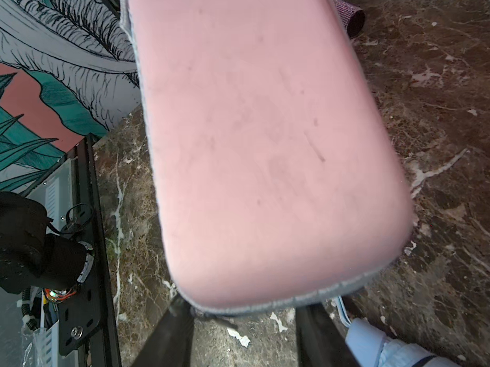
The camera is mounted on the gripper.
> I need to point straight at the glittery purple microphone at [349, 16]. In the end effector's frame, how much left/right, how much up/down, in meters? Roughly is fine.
right 0.15 m, up 0.08 m
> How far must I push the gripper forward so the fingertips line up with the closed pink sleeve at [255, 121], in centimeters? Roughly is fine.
around 1 cm
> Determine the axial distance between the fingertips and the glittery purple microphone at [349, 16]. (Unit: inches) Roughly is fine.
around 13 in
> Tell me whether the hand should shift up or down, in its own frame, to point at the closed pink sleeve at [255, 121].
up
